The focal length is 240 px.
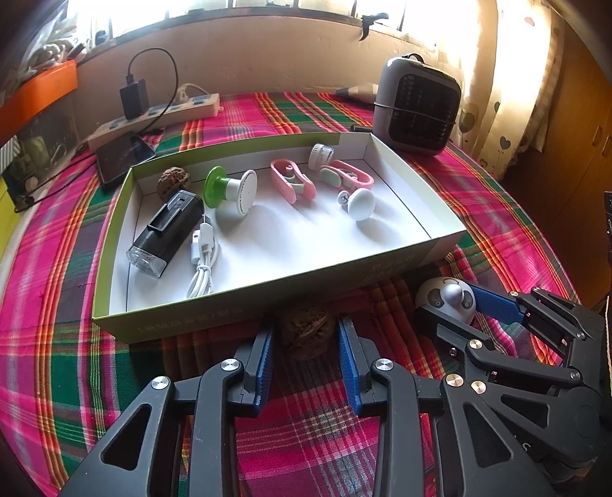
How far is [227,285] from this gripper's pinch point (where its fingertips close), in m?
0.052

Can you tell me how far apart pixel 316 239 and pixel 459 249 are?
4.98 inches

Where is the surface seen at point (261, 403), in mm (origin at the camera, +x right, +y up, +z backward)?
(-15, -49, -69)

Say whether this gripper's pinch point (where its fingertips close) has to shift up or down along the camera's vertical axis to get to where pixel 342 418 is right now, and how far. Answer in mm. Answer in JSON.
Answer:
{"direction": "down", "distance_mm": 46}

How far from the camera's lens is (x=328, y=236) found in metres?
0.170

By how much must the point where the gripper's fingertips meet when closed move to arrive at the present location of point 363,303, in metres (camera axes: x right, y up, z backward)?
(0.036, 0.008, -0.011)

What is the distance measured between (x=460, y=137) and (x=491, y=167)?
46.5cm

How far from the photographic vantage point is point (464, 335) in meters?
0.098

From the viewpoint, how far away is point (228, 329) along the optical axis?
0.400 feet

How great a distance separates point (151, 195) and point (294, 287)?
0.170 meters

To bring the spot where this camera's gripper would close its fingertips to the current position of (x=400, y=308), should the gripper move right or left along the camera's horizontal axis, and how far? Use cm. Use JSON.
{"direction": "right", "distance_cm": 6.1}

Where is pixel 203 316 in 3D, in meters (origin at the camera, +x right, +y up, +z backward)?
(-0.051, -0.028, -0.106)

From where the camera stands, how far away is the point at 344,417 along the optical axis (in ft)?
0.330

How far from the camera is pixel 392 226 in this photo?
0.604ft

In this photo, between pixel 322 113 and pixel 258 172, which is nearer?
pixel 258 172

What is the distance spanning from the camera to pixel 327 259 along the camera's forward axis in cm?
15.8

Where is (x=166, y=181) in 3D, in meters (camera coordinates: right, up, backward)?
(-0.110, 0.062, -0.155)

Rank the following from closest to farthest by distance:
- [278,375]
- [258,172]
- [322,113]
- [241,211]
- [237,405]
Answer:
[237,405] < [278,375] < [241,211] < [258,172] < [322,113]

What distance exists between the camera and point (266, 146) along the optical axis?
0.195 meters

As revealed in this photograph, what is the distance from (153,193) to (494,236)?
0.357 m

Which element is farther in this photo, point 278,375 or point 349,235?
point 349,235

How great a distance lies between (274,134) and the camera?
0.269 m

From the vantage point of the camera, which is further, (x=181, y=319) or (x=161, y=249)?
(x=161, y=249)

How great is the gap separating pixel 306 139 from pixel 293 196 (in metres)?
0.072

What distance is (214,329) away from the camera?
121 millimetres

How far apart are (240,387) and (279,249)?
10.1cm

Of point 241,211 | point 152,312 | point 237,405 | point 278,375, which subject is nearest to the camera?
point 237,405
